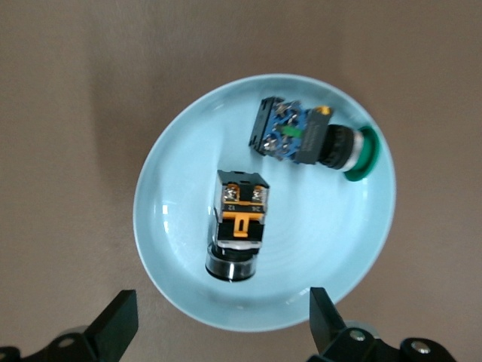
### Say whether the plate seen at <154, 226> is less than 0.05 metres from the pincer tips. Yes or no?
no

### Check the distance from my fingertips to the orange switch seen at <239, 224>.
41 millimetres

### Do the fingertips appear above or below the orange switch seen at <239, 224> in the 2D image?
below

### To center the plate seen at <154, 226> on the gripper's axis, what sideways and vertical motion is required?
left by 50 millimetres, up by 30 millimetres

